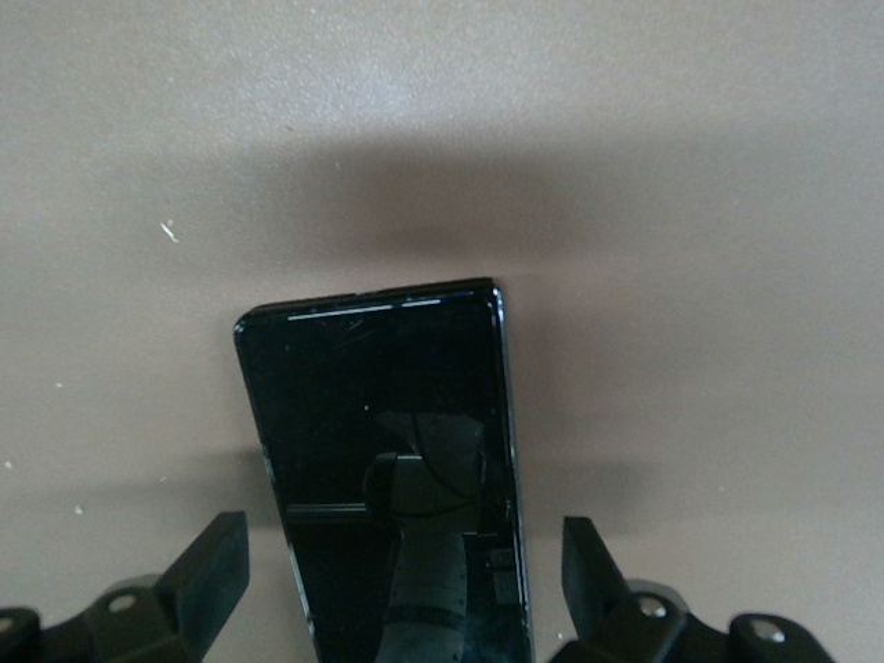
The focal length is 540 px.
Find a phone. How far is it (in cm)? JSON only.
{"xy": [379, 390], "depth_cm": 14.4}
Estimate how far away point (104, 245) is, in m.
0.14
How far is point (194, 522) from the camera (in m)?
0.17
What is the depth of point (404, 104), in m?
0.13
